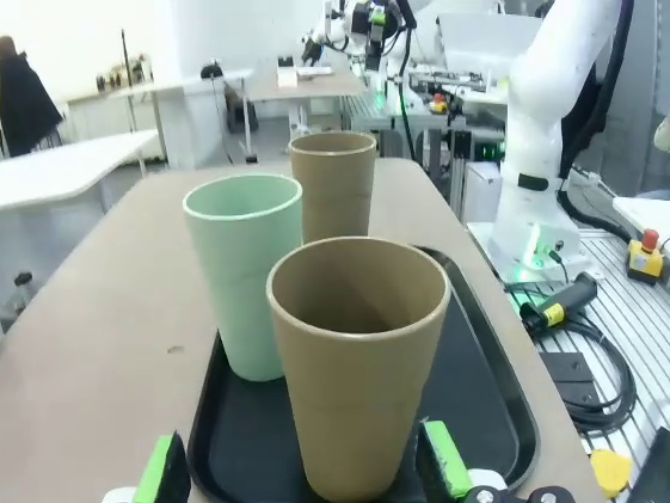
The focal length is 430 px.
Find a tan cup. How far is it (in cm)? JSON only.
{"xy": [357, 304], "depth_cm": 25.4}
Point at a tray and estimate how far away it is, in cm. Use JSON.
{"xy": [244, 457], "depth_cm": 30.5}
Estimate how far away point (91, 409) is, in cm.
35.4
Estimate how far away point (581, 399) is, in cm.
45.7
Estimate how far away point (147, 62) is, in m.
4.12
